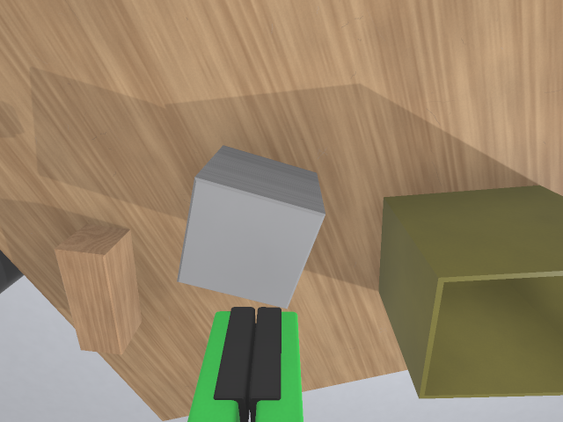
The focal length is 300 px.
[request] distance camera the spot at pixel (93, 360)
Tell me briefly.
[reply] It's roughly 160.3cm from the lens.
[request] Compare the bin at (476, 316) with the block at (251, 227): which one is closer to the camera? Tell me briefly.
[reply] The nearer one is the block.
[request] Estimate the extra distance from the camera to the spot at pixel (450, 314) compared with the spot at pixel (179, 101). Tell me briefly.
[reply] Roughly 2.7cm farther from the camera.
[request] Measure the bin at (476, 316) to the block at (251, 227), straight line. Tell me briefly.
[reply] About 16.7cm.
